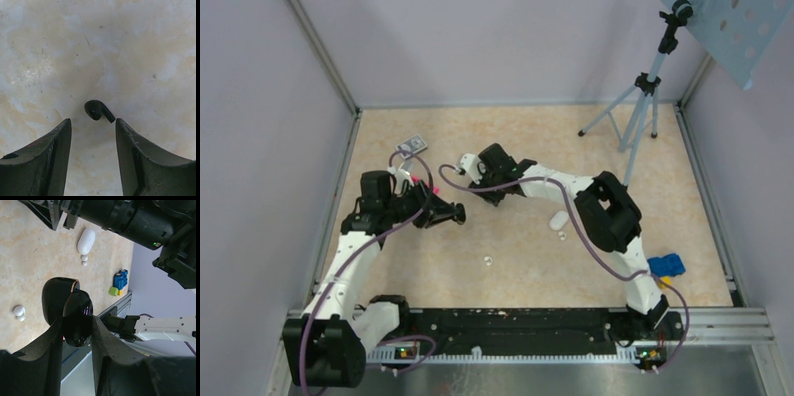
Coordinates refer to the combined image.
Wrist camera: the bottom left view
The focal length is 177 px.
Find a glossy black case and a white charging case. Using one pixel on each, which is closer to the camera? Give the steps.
Glossy black case: pixel (77, 314), depth ≈ 12.9 cm
White charging case: pixel (86, 240), depth ≈ 40.9 cm
Compare the depths: 12.9 < 40.9
Closer: glossy black case
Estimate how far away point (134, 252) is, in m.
0.828
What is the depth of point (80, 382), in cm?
59.8
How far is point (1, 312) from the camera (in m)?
0.282
